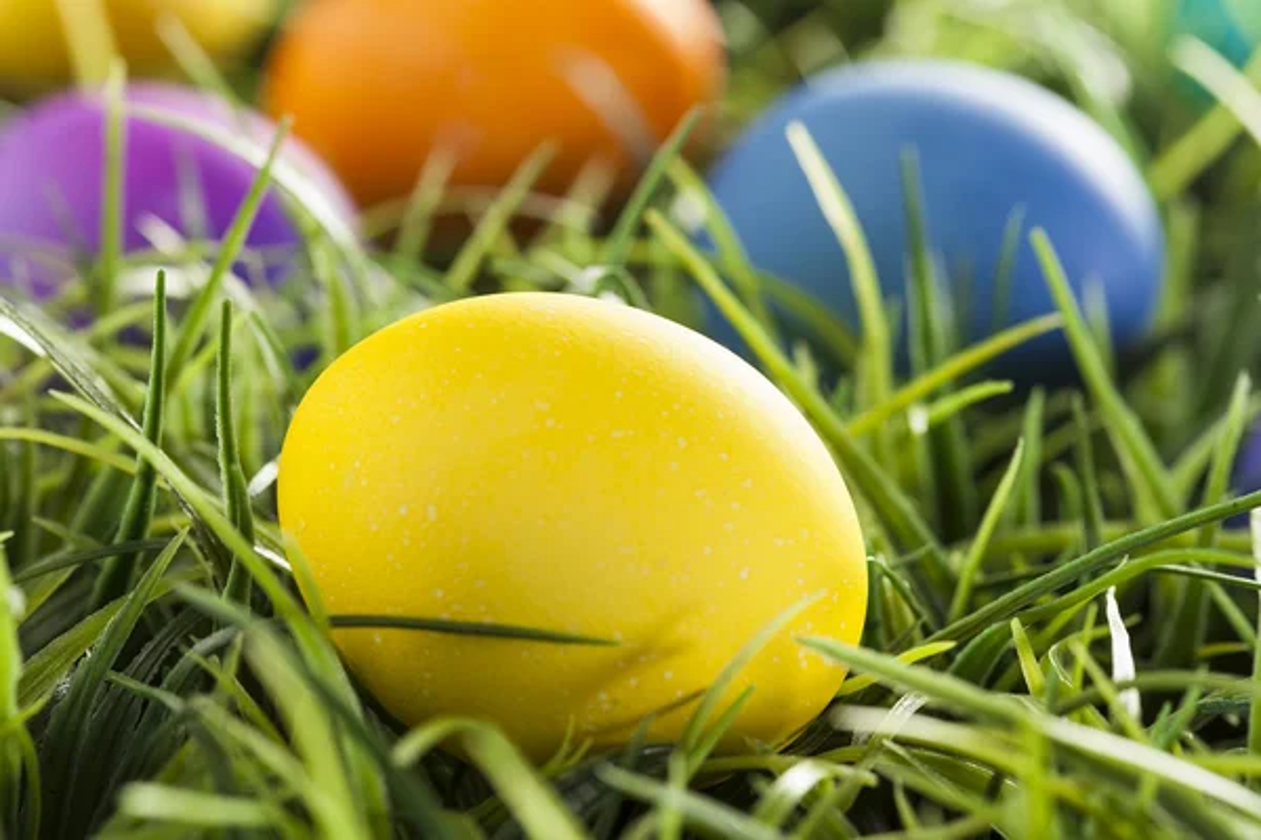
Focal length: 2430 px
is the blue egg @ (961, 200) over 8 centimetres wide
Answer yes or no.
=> No.
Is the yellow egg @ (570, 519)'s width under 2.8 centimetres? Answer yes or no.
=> No.
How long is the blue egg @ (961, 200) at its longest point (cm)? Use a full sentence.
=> Judging from the image, the blue egg @ (961, 200) is about 6 centimetres long.
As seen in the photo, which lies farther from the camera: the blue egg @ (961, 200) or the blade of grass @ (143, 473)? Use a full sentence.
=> Checking the blue egg @ (961, 200) against the blade of grass @ (143, 473), the farther from the camera turns out to be the blue egg.
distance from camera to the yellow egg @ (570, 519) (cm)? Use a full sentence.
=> The distance from the camera to the yellow egg @ (570, 519) comes out to 20 centimetres.
